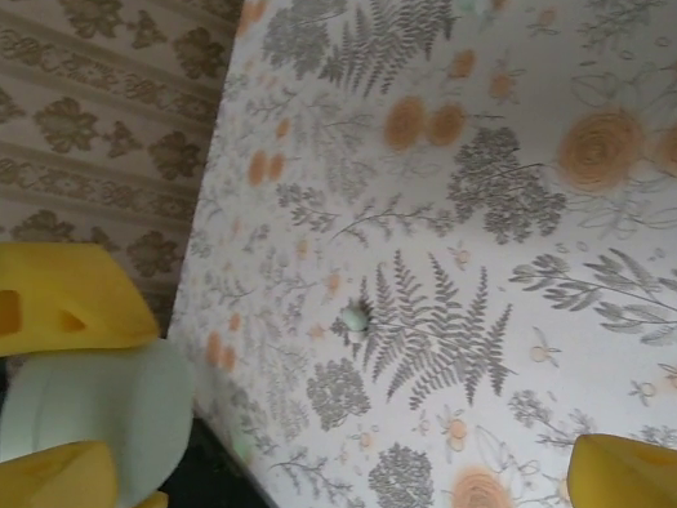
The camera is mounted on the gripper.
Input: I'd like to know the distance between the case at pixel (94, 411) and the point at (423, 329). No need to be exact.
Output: It comes to 24 centimeters.
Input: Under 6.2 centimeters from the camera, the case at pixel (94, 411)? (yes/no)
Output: no
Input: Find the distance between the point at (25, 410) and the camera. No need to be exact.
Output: That's 10 centimeters.
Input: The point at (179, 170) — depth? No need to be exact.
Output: 71 centimeters, roughly.
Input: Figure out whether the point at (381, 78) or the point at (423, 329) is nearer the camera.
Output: The point at (423, 329).
